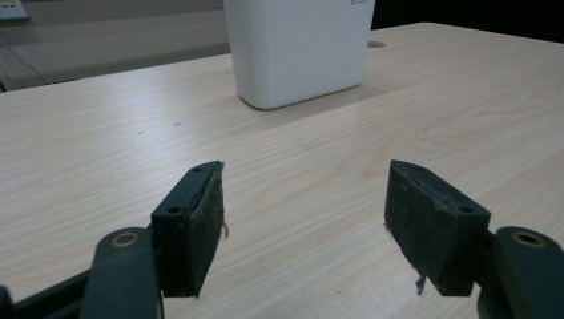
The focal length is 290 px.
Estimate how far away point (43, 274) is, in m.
0.144
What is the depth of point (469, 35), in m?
0.543
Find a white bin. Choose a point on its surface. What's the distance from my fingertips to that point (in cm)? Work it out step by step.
Where the fingertips would meet: at (306, 178), depth ~ 11.4 cm
White bin: at (299, 51), depth ~ 26.7 cm
Forward = object depth - fingertip depth = 26.7 - 11.4 = 15.3 cm
Right of the fingertips ~ 0.7 cm
Down from the fingertips ~ -10.8 cm
Straight-line distance = sqrt(forward**2 + right**2 + down**2) = sqrt(15.3**2 + 0.7**2 + (-10.8)**2) = 18.7 cm
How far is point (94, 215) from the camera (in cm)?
17.6
